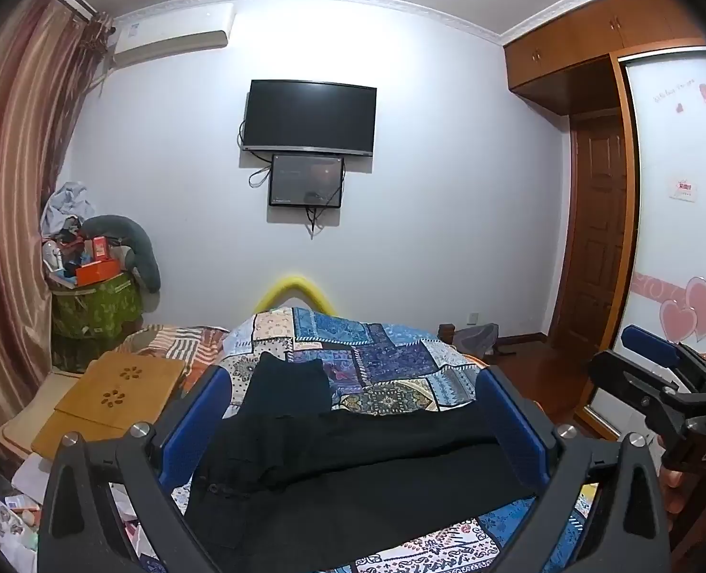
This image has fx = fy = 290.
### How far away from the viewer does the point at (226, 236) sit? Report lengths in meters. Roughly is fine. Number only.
1.6

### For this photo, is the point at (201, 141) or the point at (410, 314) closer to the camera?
point at (201, 141)

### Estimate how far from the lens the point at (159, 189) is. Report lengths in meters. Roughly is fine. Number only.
1.4

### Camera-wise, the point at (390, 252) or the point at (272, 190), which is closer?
point at (272, 190)

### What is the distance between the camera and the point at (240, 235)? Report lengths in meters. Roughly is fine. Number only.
1.6

